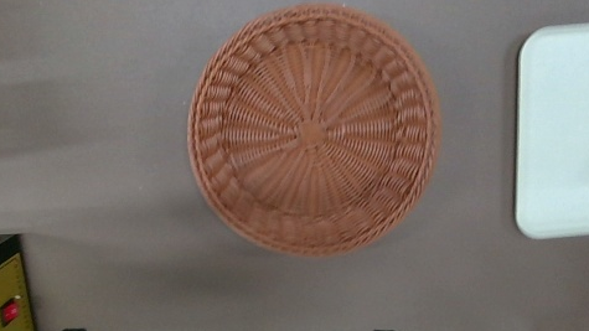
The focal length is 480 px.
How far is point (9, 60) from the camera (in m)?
0.597
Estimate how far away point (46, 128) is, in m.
0.614
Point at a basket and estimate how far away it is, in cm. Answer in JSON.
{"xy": [314, 130], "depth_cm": 60.0}
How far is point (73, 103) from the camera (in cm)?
60.7
